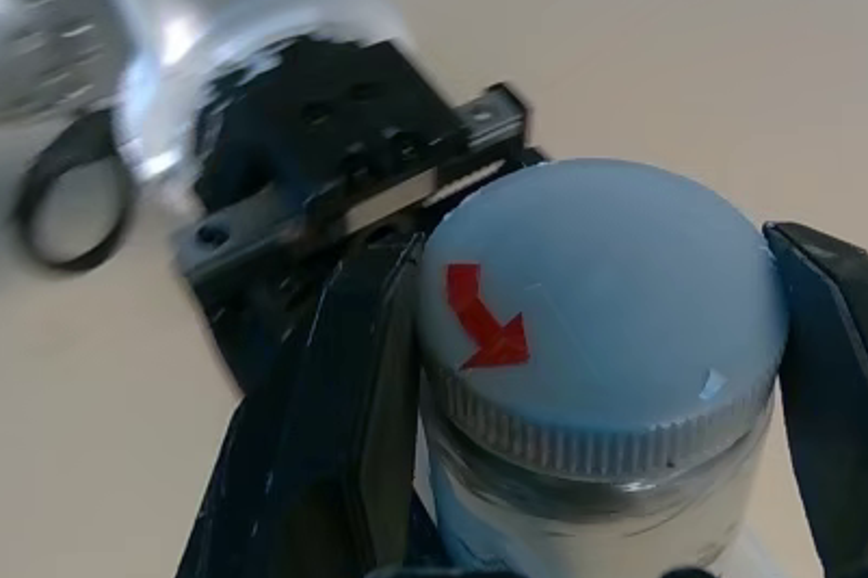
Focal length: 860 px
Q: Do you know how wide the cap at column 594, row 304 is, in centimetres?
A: Somewhere near 4.8 centimetres.
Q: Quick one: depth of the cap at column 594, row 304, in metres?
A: Roughly 0.112 metres from the viewpoint.
